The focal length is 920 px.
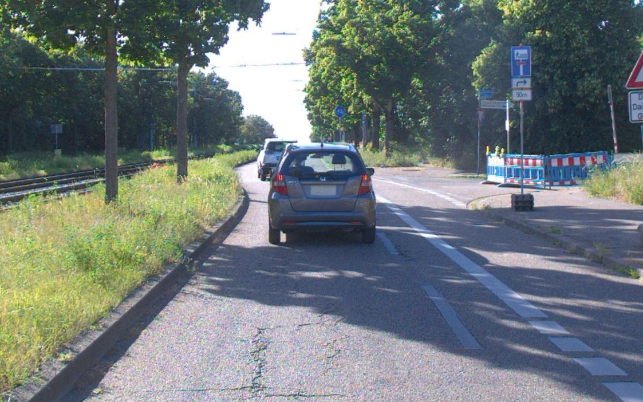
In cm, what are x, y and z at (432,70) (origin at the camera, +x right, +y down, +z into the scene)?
(600, -677, 4986)

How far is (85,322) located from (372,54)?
136ft

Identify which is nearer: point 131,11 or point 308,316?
point 308,316

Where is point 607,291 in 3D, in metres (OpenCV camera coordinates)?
(3.15, 0.94, 10.20)

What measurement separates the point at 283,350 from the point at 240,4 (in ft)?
67.2

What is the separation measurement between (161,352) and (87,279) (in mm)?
1949

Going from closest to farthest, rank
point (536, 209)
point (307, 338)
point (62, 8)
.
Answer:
point (307, 338) → point (62, 8) → point (536, 209)

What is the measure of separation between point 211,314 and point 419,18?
42.5m

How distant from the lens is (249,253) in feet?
43.2

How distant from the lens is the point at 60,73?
75.3 metres

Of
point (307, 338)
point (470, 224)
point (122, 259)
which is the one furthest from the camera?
point (470, 224)

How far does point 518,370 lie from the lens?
663 cm

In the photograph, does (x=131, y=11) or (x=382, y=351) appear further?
(x=131, y=11)

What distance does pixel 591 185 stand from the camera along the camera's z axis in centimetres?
2451

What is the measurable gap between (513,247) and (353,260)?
3.22 metres

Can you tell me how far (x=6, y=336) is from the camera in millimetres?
6016

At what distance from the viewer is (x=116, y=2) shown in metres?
16.3

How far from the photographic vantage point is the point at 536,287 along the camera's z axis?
1028 centimetres

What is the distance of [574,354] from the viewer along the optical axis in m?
7.09

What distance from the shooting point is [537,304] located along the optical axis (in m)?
9.24

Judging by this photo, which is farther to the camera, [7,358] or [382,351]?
[382,351]

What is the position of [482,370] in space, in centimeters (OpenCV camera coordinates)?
(112, 111, 648)

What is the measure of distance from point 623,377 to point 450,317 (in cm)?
235
